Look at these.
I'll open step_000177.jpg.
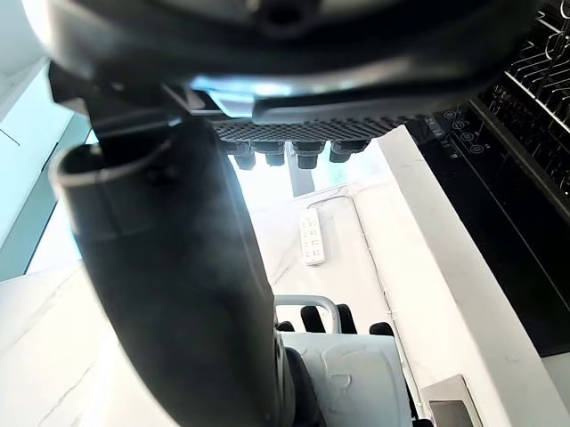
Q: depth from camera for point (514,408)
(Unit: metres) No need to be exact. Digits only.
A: 0.18
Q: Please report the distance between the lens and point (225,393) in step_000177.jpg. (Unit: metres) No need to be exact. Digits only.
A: 0.07
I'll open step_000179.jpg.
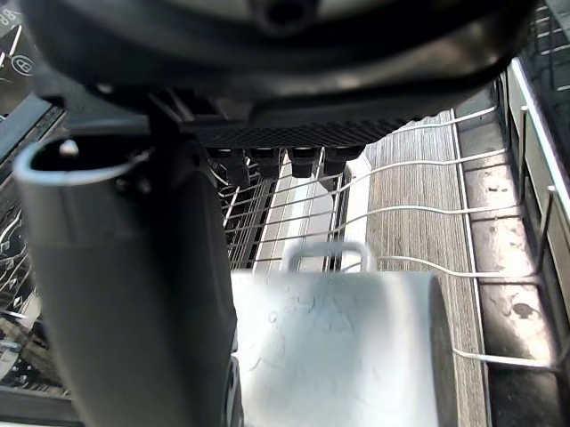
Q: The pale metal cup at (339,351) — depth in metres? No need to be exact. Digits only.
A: 0.09
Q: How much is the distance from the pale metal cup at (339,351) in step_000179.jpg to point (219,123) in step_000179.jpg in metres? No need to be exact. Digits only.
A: 0.08
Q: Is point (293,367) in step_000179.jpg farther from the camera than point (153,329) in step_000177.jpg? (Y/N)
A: Y
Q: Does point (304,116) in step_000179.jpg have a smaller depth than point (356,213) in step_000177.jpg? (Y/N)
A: Y
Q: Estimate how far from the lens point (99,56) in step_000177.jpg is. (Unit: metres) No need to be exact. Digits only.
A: 0.05
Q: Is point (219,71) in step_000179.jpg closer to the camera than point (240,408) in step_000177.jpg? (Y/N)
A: Y
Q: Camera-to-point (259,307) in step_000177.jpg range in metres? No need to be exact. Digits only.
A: 0.07
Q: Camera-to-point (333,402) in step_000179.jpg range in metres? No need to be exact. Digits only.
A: 0.08
